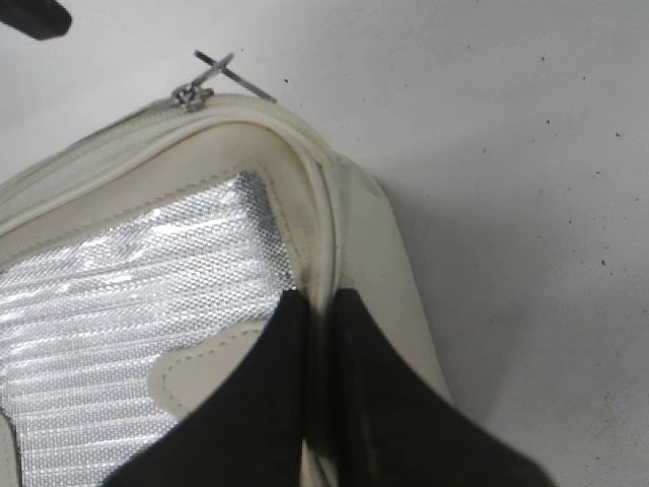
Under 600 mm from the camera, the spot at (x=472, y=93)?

yes

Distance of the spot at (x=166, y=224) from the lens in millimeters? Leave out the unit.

154

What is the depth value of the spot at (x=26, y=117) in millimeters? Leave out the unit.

318

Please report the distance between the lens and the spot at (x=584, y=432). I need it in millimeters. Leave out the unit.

223

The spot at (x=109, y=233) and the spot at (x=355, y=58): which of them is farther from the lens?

spot at (x=355, y=58)

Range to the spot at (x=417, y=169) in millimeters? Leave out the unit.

248

